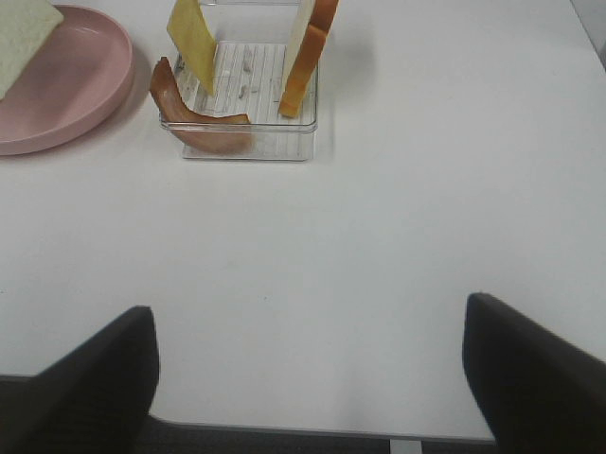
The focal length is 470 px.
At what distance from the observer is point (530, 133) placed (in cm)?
44.7

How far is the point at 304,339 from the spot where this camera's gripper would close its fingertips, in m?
0.224

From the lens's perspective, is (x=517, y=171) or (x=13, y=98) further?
(x=13, y=98)

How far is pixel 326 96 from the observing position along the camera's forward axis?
480 mm

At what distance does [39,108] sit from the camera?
1.525 feet

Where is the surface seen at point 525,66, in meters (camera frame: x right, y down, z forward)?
(0.232, -0.150, 0.500)

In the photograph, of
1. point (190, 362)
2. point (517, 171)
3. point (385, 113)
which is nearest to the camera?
point (190, 362)

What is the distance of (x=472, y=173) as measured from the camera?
42.0 cm

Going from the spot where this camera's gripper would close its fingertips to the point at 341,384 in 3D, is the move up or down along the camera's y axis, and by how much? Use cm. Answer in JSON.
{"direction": "down", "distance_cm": 8.6}

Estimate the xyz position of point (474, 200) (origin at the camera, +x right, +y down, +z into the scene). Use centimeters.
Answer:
(14.6, -0.7, 40.3)

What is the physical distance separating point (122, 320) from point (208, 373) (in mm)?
236

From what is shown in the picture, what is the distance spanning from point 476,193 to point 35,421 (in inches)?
15.29

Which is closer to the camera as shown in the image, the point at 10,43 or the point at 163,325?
the point at 163,325

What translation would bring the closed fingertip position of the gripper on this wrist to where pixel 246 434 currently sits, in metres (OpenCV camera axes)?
(-0.036, 0.112, 0.183)

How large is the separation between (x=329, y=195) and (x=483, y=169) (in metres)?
0.140

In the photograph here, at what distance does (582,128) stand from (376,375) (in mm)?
313

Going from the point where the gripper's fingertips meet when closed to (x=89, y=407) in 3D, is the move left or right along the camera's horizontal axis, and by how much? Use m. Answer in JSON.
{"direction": "left", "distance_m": 0.038}

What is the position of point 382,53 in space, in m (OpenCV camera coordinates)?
(0.086, -0.169, 0.516)

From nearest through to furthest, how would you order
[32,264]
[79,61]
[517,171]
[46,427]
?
[46,427] < [32,264] < [517,171] < [79,61]

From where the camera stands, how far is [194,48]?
464mm

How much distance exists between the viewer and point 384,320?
344 mm

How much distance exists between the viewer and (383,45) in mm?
523

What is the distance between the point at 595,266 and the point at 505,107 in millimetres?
176

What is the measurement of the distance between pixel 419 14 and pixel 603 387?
54.7 cm

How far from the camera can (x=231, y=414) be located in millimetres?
309

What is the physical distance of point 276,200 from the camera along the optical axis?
40.5 centimetres

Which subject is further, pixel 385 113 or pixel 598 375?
pixel 385 113
